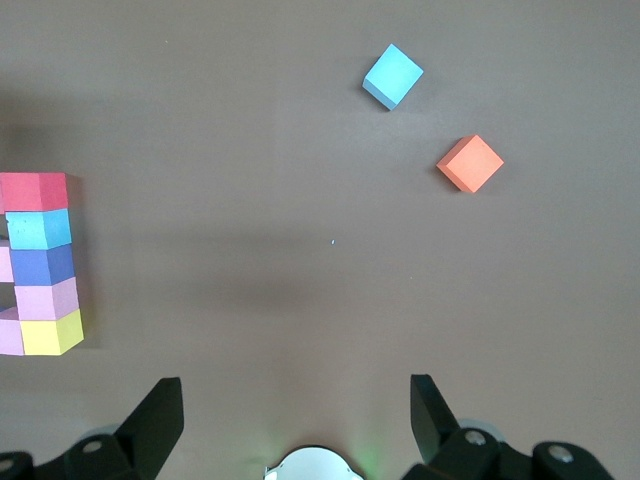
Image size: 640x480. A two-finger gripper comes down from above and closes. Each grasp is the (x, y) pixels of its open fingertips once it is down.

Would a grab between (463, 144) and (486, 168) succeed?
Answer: No

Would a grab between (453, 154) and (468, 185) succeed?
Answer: No

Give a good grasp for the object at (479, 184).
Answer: [[447, 144], [482, 189]]

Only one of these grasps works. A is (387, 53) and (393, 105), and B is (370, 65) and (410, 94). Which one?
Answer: B

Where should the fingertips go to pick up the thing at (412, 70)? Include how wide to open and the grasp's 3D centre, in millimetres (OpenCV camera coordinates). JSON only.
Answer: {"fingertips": [[369, 61], [411, 97]], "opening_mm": 81, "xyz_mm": [102, -241, 574]}

